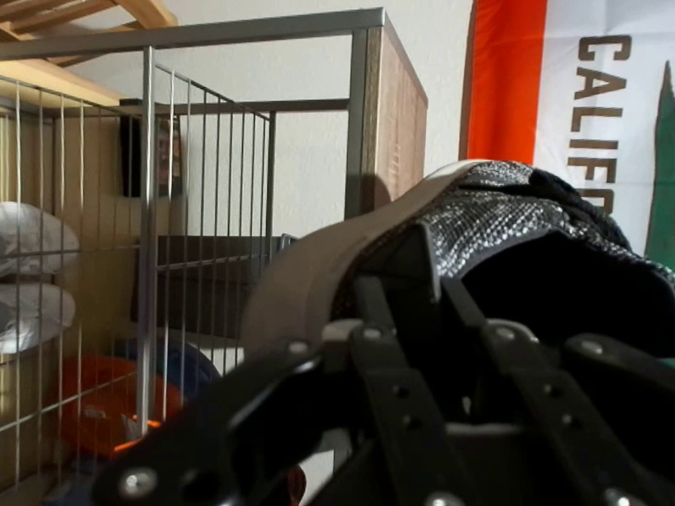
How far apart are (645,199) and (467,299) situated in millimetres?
921

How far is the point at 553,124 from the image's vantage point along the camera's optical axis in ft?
3.12

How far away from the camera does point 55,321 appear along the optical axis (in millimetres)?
804

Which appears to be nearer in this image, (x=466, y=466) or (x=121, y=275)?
(x=466, y=466)

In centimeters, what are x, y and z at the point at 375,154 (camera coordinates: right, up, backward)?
(2.9, 7.8, -40.6)

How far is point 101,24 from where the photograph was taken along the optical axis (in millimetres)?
1071

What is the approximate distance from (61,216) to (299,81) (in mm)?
565

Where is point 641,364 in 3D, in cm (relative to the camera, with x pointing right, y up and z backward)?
(6.6, -2.4, -11.6)

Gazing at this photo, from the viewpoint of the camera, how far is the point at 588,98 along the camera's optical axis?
36.83 inches

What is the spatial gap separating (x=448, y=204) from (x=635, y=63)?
92.0 cm

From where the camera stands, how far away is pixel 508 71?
0.97 meters

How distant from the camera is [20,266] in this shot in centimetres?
71.9

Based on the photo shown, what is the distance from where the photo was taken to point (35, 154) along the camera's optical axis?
84.1 centimetres

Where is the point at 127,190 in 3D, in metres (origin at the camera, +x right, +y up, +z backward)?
(-0.443, 0.131, -1.069)

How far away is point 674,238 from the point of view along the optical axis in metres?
0.91

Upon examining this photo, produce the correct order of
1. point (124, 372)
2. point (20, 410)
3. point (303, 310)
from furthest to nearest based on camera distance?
point (124, 372) > point (20, 410) > point (303, 310)

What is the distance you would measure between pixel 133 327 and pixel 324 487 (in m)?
1.13

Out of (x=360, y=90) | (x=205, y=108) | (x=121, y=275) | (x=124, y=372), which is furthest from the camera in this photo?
(x=121, y=275)

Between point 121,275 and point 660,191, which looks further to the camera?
point 121,275

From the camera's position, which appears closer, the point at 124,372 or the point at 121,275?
the point at 124,372

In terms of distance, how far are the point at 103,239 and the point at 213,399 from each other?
3.334ft

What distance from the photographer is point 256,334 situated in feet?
0.62

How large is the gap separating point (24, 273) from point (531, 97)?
901 mm
